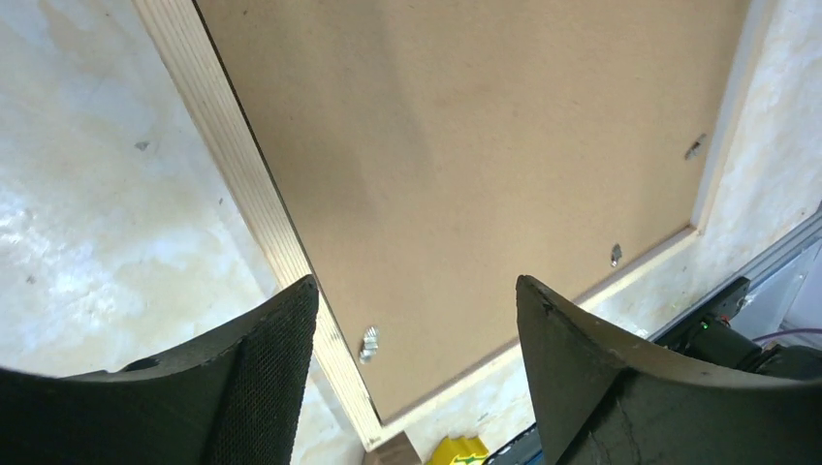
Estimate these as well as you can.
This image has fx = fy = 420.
Taken left-right from the claw, the plain brown backing board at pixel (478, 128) is located 0.029 metres to the right.
Projected onto the approach axis, the distance from the fingertips to the plain brown backing board comes to 0.086 metres.
